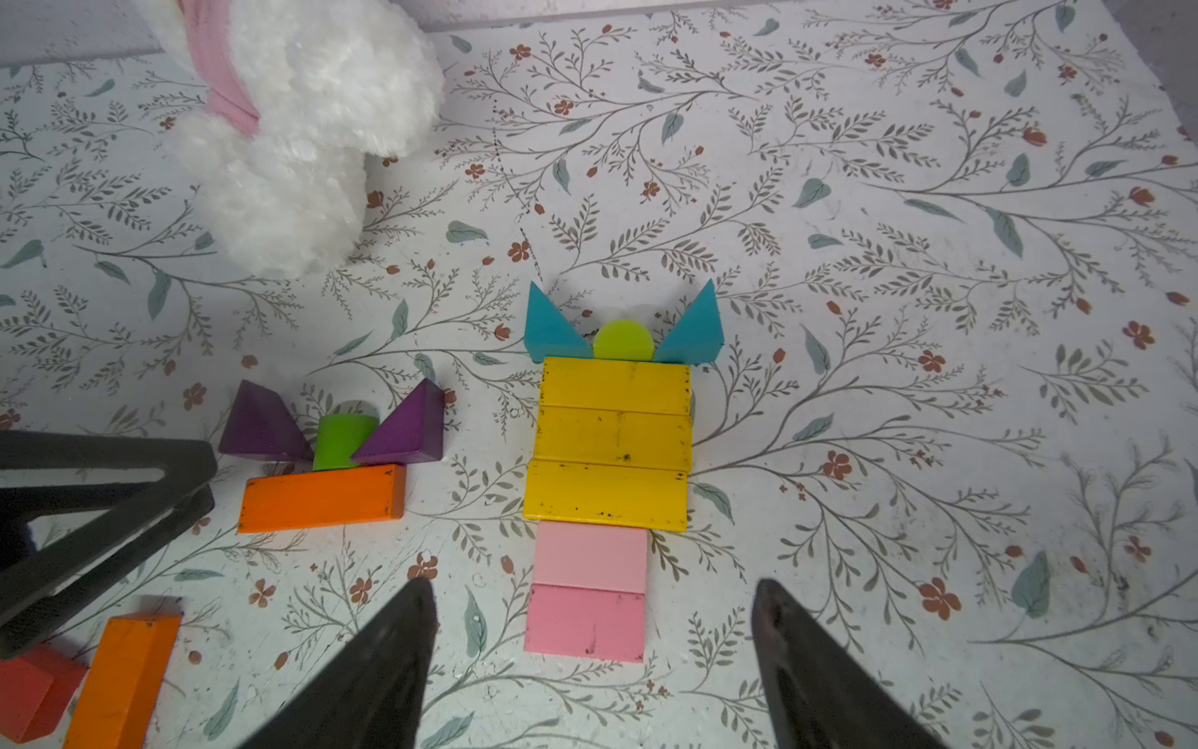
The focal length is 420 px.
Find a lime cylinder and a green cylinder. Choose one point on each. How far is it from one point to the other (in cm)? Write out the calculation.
Lime cylinder: at (625, 341), depth ~ 24.7 cm
Green cylinder: at (344, 441), depth ~ 25.1 cm
Difference across the image ~ 17.7 cm
Depth difference = 25.1 - 24.7 = 0.4 cm
Distance = sqrt(difference across the image**2 + depth difference**2) = sqrt(17.7**2 + 0.4**2) = 17.7 cm
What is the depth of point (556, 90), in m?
0.355
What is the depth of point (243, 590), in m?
0.241
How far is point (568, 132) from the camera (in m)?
0.339
